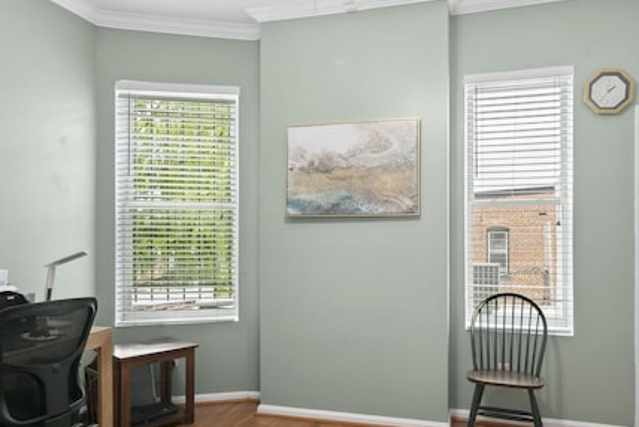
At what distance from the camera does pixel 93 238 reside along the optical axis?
3.99 m

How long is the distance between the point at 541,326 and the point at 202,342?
2.60 meters

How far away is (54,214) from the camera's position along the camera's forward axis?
3.64m

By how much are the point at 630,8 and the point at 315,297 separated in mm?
2937

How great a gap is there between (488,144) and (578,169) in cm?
63

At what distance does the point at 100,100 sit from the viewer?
4037 mm

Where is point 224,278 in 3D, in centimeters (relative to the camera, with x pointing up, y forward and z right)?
(-53, 404, -76)

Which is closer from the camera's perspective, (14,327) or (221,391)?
(14,327)

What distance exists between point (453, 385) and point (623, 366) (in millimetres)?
1144

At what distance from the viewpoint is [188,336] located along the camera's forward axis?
4007 mm

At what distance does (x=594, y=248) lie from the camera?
10.2ft

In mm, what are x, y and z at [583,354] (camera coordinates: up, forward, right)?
(-958, 3107, 1788)

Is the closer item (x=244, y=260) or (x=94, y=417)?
(x=94, y=417)

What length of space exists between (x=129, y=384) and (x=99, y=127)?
6.53 ft

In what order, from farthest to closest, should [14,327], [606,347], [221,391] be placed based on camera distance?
[221,391] → [606,347] → [14,327]

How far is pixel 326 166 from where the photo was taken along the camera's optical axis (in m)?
3.57

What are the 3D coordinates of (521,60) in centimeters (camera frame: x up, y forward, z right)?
(108, 334, 143)

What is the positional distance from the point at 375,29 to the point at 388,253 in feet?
5.26

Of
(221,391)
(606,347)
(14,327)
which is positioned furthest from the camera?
(221,391)

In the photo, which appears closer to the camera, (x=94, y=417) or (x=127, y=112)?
(x=94, y=417)

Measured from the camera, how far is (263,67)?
382 centimetres

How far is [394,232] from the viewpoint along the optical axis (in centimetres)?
340

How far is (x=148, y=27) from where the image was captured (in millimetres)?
4045
